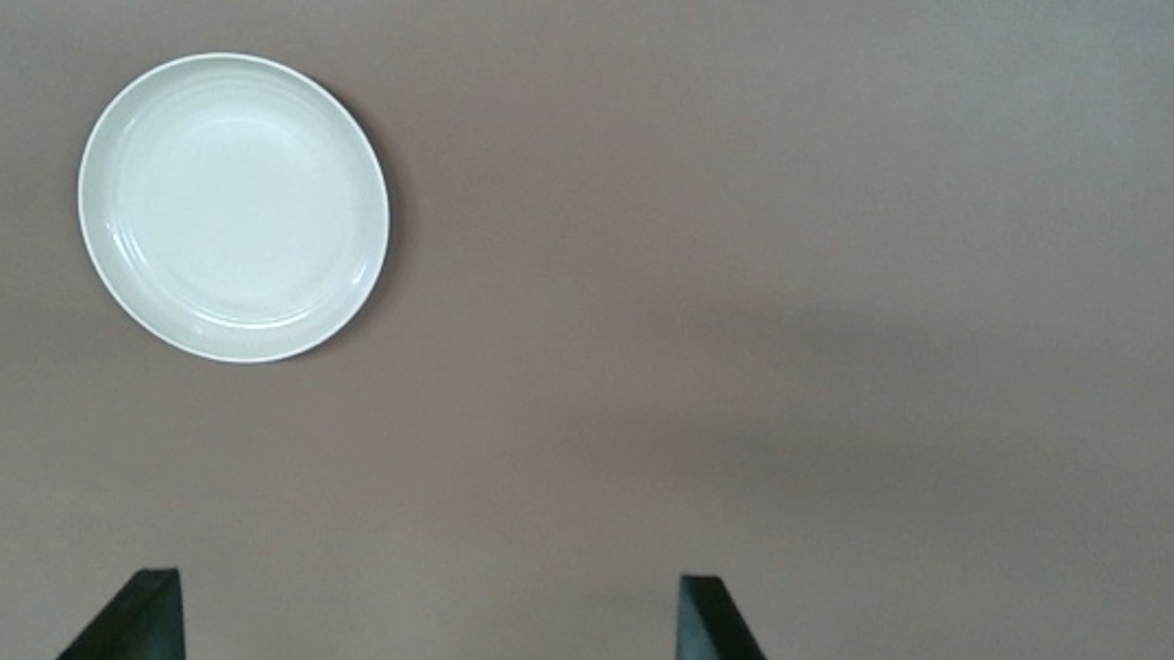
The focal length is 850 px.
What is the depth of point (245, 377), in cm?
58.9
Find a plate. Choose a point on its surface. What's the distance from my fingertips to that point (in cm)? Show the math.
Where the fingertips would meet: pixel (438, 593), depth: about 16.4 cm
Plate: pixel (234, 208), depth: about 55.2 cm
Forward = object depth - fingertip depth = 55.2 - 16.4 = 38.8 cm
Right of the fingertips: about -15.9 cm
Down from the fingertips: about -11.1 cm
Total distance = sqrt(forward^2 + right^2 + down^2) = sqrt(38.8^2 + (-15.9)^2 + (-11.1)^2) = 43.4 cm
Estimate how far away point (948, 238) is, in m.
0.55
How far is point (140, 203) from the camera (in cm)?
55.3
